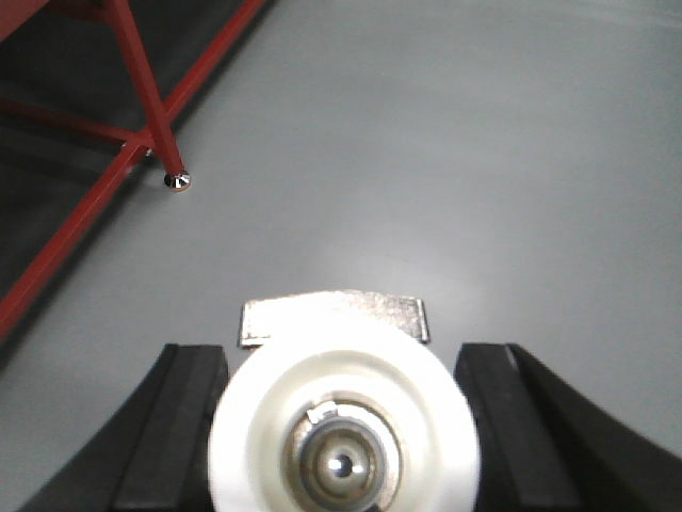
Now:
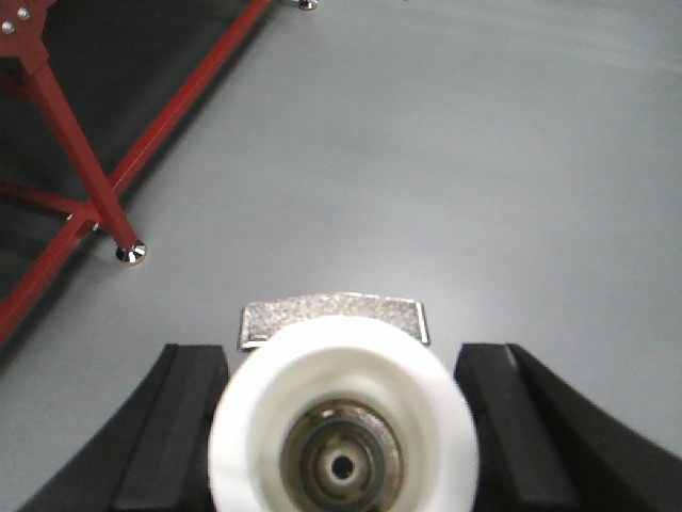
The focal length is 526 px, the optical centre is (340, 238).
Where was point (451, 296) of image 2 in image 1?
[465, 233]
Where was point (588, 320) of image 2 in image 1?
[593, 255]
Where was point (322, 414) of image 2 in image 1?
moved
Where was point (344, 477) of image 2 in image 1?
moved
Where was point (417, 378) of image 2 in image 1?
moved
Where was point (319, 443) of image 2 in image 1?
moved
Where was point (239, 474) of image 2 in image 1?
moved
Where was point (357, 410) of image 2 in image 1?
moved
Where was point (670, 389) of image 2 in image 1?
[670, 314]
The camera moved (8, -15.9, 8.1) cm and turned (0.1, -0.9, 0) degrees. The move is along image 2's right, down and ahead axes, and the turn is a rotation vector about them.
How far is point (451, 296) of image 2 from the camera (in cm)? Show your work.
Same point in image 1: (465, 233)
Lens distortion: small
Without the rotation = (465, 233) rotated by (-0.1, 0.9, 0) degrees = (474, 234)
Disparity in y = 234 − 296 = -62 px
Pixels from centre = 234 − 238 = -4 px
Depth = (focal length × move down − pixels from centre × move ahead) ÷ disparity = (526 × (-15.9) − (-4) × 8.1) ÷ (-62) = (-8363.4 − (-32.4)) ÷ (-62) = -8331 ÷ (-62) = 134.4 cm
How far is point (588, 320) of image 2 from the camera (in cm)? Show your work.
Same point in image 1: (593, 255)
Lens distortion: small
Without the rotation = (593, 255) rotated by (-0.1, 0.9, 0) degrees = (603, 256)
Disparity in y = 256 − 320 = -64 px
Pixels from centre = 256 − 238 = 18 px
Depth = (focal length × move down − pixels from centre × move ahead) ÷ disparity = (526 × (-15.9) − 18 × 8.1) ÷ (-64) = (-8363.4 − 145.8) ÷ (-64) = -8509.2 ÷ (-64) = 133.0 cm
